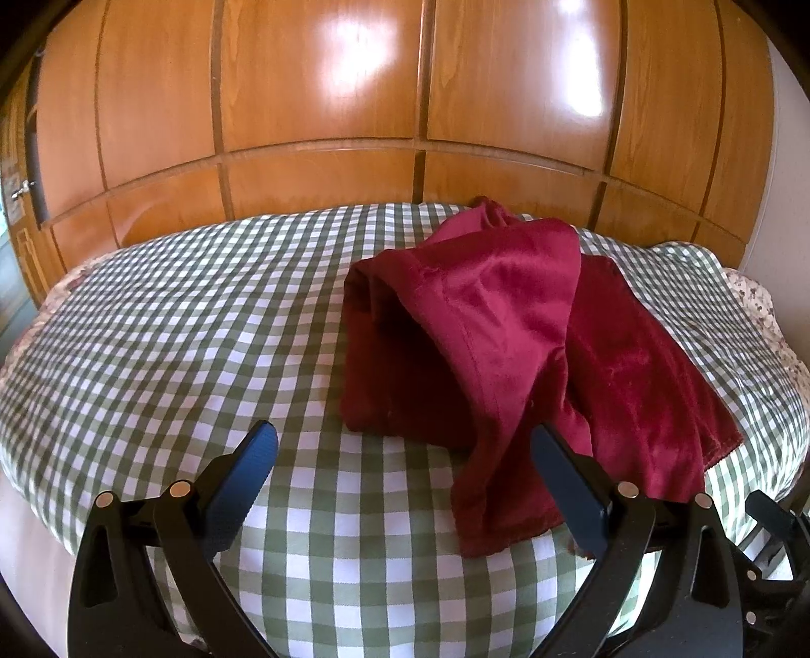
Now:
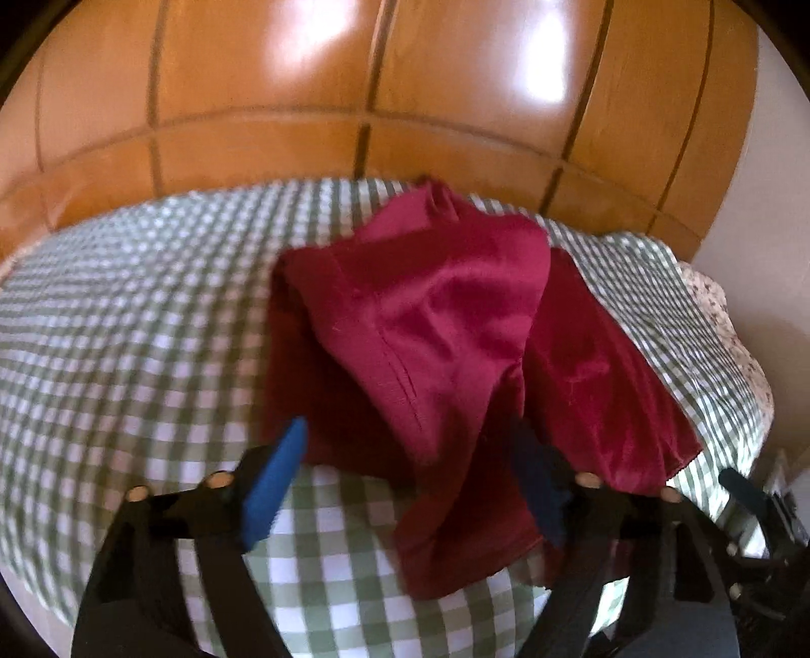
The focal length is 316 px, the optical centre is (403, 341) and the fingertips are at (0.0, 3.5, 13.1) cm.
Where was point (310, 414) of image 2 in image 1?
[382, 392]
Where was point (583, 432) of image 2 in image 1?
[618, 405]
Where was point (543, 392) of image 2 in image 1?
[585, 374]
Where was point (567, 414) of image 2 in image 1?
[607, 394]
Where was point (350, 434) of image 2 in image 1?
[417, 408]
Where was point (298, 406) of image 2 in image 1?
[372, 386]
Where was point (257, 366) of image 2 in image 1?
[334, 358]
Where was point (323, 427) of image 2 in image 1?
[393, 403]
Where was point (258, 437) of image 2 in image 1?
[337, 412]
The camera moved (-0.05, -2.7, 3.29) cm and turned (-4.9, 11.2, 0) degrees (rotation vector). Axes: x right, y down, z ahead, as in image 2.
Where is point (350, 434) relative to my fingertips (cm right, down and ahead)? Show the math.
Match in image 1: (417, 408)
Lens distortion: small
Without the rotation = (417, 408) rotated by (4.9, -11.2, 0) degrees = (355, 381)
Disparity in y = 381 - 434 = -53 px
Pixels from centre = 381 - 341 = 40 px
Depth = (focal length × move down - pixels from centre × move ahead) / disparity = (316 × (-2.7) - 40 × 3.29) / (-53) = (-853.2 - 131.6) / (-53) = -984.8 / (-53) = 18.6 cm
Right of the camera ≈ -3.3 cm
Down from the camera ≈ 5.7 cm
From the fingertips = (right, down, depth) - fingertips = (-3.3, 5.7, 18.6) - (0.0, 3.5, 13.1) = (-3.3, 2.2, 5.5) cm
Between the fingers? no
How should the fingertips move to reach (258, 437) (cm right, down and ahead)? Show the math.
Match in image 1: (337, 412)
Lens distortion: too large to triangulate
Depth ≈ 17.6 cm
Right of the camera ≈ -9.1 cm
Down from the camera ≈ 6.0 cm
From the fingertips = (right, down, depth) - fingertips = (-9.1, 6.0, 17.6) - (0.0, 3.5, 13.1) = (-9.1, 2.5, 4.5) cm
Between the fingers? no
